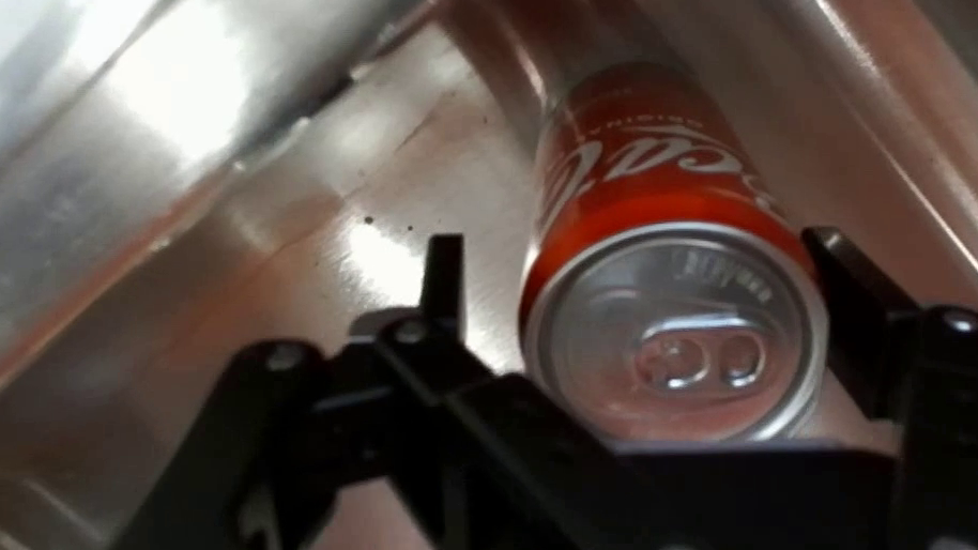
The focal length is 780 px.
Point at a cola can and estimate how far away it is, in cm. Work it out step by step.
Location: (652, 182)
Opposite edges: (529, 251), (804, 251)
Apparent size = 804 - 529 = 275 px
Real size: about 4.9 cm
Distance from the camera = focal length * real size / apparent size = 780 * 4.9 / 275 = 13.9 cm
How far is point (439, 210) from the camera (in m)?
0.24
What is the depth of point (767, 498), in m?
0.09
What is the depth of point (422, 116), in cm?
22.9
